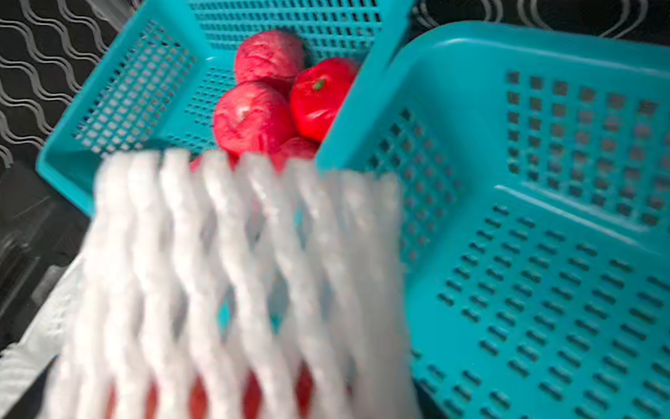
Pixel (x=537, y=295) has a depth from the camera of 11 inches.
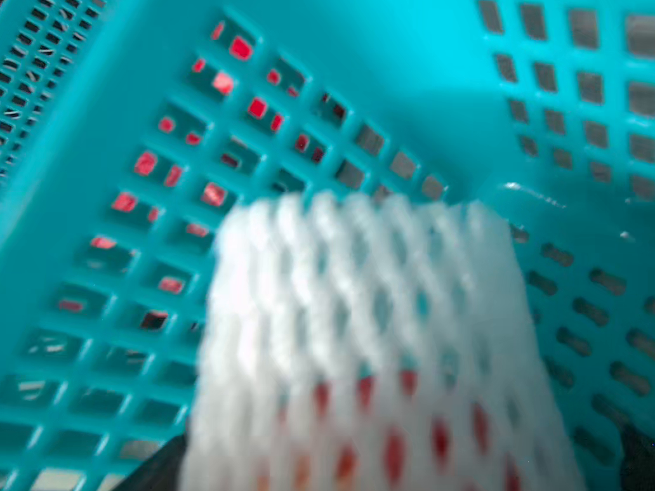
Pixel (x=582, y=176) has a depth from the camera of 4 inches.
